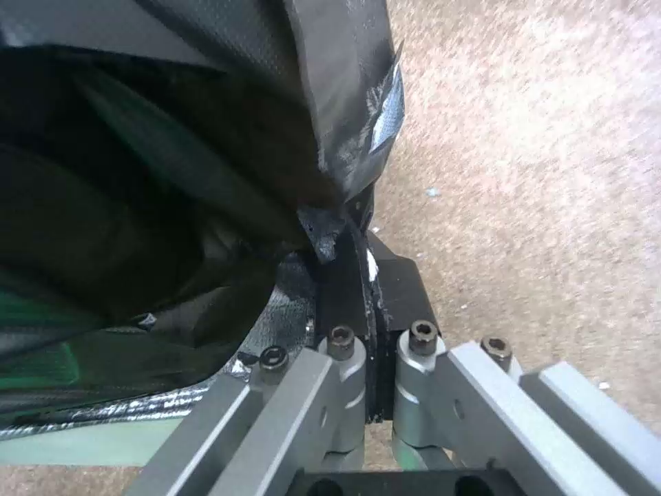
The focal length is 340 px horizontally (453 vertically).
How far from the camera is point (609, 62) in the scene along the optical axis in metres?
0.346

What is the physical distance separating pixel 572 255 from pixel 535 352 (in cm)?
7.8

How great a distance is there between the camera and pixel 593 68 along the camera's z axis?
34.7cm

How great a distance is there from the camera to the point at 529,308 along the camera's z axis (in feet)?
0.953

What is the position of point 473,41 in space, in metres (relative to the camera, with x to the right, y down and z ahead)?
(0.160, -0.177, 0.376)

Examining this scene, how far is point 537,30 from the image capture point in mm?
369

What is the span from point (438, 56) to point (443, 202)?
0.139 meters

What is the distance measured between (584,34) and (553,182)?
0.147 meters

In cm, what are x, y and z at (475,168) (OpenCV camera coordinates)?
(14.4, -6.0, 33.5)

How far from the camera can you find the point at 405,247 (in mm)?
322

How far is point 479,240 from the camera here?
12.36 inches

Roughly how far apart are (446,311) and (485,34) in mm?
249

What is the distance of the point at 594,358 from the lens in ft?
0.888

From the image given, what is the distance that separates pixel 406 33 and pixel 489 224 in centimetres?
20.0

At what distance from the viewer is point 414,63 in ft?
1.243

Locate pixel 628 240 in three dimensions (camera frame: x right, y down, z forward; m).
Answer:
(0.265, -0.005, 0.294)

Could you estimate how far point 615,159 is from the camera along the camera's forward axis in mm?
317
